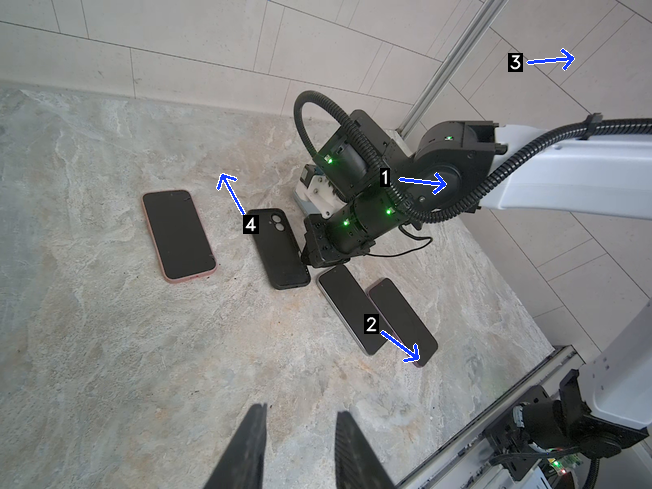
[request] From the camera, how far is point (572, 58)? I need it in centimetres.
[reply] Around 67.1 centimeters.
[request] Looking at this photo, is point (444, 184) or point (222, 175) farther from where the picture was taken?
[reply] Point (222, 175), I'd say.
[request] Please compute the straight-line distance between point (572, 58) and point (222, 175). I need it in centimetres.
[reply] roughly 78.1 centimeters
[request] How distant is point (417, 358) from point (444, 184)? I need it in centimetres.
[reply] ~31.2 centimeters
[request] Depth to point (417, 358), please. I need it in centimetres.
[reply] 46.6 centimeters, roughly.
